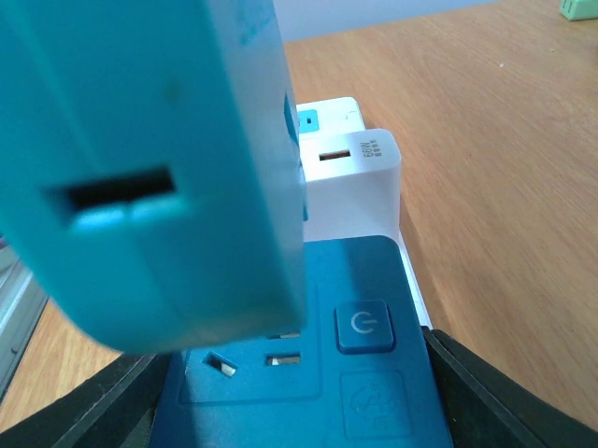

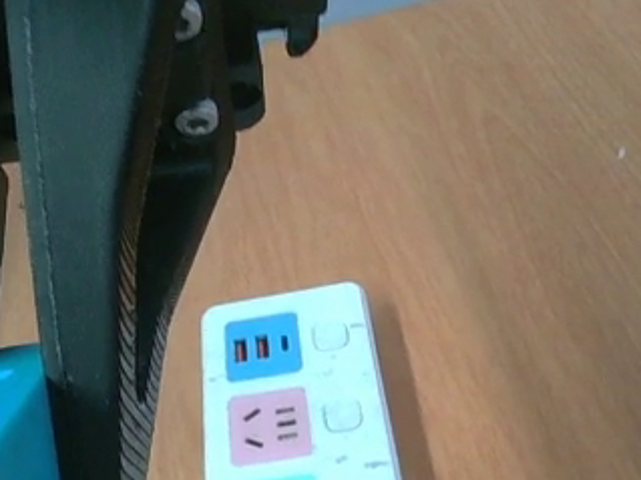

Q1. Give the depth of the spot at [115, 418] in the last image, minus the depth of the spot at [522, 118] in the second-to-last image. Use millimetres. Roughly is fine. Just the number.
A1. -209

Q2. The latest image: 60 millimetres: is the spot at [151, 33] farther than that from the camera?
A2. yes

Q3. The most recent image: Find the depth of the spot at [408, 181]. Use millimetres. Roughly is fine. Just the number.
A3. 462

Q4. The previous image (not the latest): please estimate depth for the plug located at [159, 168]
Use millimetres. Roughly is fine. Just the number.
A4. 40

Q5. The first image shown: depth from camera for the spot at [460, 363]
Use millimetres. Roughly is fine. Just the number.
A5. 73

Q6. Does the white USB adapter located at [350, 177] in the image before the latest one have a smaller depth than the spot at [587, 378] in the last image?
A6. yes

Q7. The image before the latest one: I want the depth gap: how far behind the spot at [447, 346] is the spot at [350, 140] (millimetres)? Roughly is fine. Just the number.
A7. 74

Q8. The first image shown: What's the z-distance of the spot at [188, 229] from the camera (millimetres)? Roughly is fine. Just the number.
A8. 43

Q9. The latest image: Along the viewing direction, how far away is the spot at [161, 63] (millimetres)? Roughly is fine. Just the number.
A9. 93

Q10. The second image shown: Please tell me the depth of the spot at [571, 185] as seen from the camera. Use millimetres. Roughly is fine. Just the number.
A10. 441

